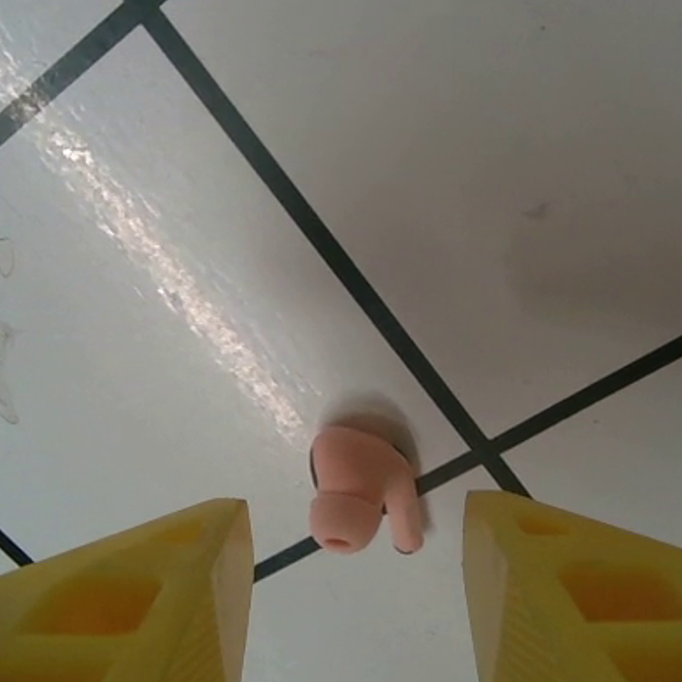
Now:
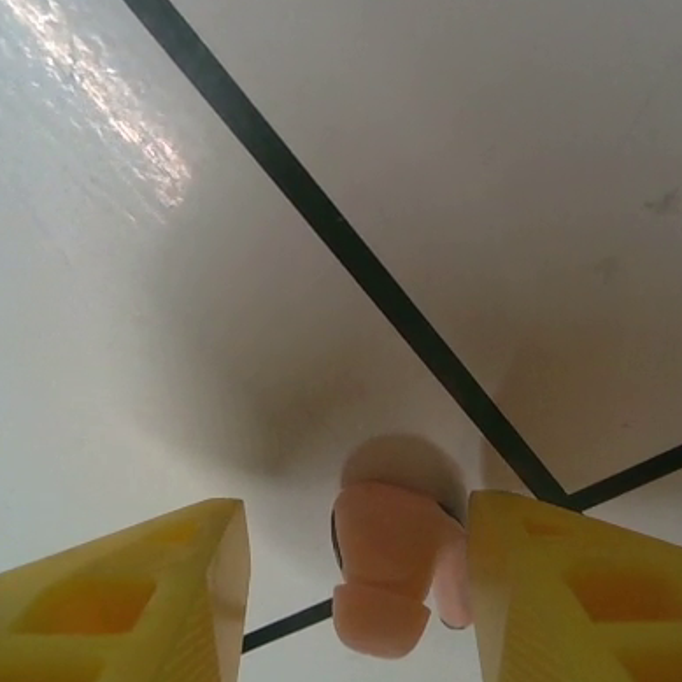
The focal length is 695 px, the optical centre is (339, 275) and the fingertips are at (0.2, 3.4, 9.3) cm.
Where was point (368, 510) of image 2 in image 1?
[339, 448]
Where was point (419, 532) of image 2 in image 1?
[377, 466]
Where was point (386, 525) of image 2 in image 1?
[352, 460]
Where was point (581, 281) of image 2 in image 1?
[487, 270]
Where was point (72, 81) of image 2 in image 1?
[142, 127]
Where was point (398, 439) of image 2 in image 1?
[363, 393]
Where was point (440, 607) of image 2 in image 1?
[392, 532]
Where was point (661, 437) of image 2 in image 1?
[555, 390]
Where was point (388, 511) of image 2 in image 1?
[354, 450]
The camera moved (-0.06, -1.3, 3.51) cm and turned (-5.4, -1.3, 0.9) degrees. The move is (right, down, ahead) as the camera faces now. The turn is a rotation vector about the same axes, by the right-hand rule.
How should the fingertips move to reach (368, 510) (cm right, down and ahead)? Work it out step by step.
Match in image 1: (339, 448)
Lens distortion: small
Without the rotation = (339, 448) rotated by (5.4, 1.3, -0.9) degrees = (357, 380)
Disparity in y = 380 - 510 = -130 px
Pixels from centre = 380 - 275 = 105 px
Depth = (focal length × move down - pixels from centre × move ahead) / disparity = (695 × (-1.3) - 105 × 3.51) / (-130) = (-903.5 - 368.55) / (-130) = -1272.05 / (-130) = 9.8 cm
Right of the camera = (x - centre x) × depth / focal length = (368 - 339) × 9.8 / 695 = 0.4 cm
Down from the camera = (y - centre y) × depth / focal length = (510 - 275) × 9.8 / 695 = 3.3 cm
From the fingertips = (right, down, depth) - fingertips = (0.4, 3.3, 9.8) - (0.2, 3.4, 9.3) = (0.2, -0.1, 0.5) cm
Between the fingers? yes
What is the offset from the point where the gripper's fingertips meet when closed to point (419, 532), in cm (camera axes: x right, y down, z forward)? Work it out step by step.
Match in image 1: (377, 466)
Lens distortion: small
Without the rotation = (377, 466) rotated by (5.4, 1.3, -0.9) degrees = (394, 397)
Disparity in y = 397 - 532 = -135 px
Pixels from centre = 397 - 275 = 122 px
Depth = (focal length × move down - pixels from centre × move ahead) / disparity = (695 × (-1.3) - 122 × 3.51) / (-135) = (-903.5 - 428.22) / (-135) = -1331.72 / (-135) = 9.9 cm
Right of the camera = (x - centre x) × depth / focal length = (419 - 339) × 9.9 / 695 = 1.1 cm
Down from the camera = (y - centre y) × depth / focal length = (532 - 275) × 9.9 / 695 = 3.7 cm
From the fingertips = (right, down, depth) - fingertips = (1.1, 3.7, 9.9) - (0.2, 3.4, 9.3) = (0.9, 0.3, 0.6) cm
Between the fingers? yes
